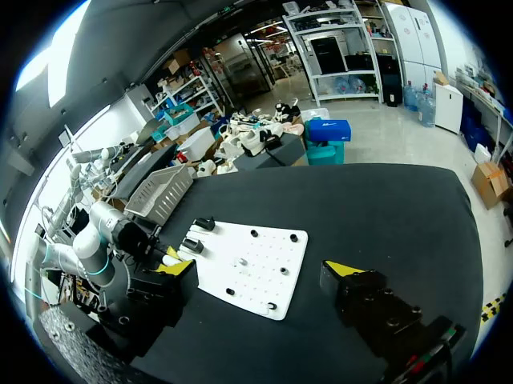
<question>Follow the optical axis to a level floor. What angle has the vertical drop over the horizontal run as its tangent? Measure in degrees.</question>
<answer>About 39 deg.</answer>
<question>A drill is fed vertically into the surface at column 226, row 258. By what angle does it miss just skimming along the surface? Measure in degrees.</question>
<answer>About 89 deg.</answer>
